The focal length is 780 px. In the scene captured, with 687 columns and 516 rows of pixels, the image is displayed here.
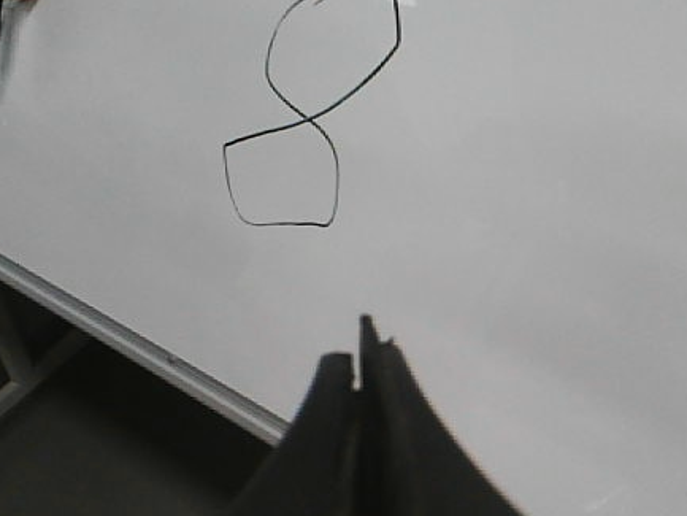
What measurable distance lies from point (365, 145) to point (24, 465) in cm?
104.4

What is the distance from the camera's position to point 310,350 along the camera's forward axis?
45.7 centimetres

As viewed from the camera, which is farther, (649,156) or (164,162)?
(164,162)

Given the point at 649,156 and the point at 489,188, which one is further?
the point at 489,188

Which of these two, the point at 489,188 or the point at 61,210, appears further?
the point at 61,210

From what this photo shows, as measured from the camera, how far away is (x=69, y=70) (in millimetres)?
535

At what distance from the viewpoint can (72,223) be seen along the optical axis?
1.820ft

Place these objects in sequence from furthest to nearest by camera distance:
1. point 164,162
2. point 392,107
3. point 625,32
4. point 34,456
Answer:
point 34,456 → point 164,162 → point 392,107 → point 625,32

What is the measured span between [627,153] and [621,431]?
127mm

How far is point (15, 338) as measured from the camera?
1.221 meters

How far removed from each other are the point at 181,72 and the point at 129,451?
0.906m

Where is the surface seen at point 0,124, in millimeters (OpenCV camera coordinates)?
(-255, -100, 582)

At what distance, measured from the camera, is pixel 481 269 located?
1.289 feet

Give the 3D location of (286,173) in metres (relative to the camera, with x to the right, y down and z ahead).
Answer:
(-0.033, -0.049, 0.450)

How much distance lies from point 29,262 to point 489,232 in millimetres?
365

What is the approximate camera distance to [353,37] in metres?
0.416

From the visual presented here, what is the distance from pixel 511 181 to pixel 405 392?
0.294 metres

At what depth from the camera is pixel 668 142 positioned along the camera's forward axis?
1.109 feet

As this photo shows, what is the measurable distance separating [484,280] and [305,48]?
163 millimetres

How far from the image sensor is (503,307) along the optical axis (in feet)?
1.276

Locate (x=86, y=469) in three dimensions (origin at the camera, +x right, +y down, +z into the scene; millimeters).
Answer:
(-393, 321, 1239)

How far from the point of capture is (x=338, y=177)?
43.1 centimetres

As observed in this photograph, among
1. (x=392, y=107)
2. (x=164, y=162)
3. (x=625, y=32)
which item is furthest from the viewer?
(x=164, y=162)
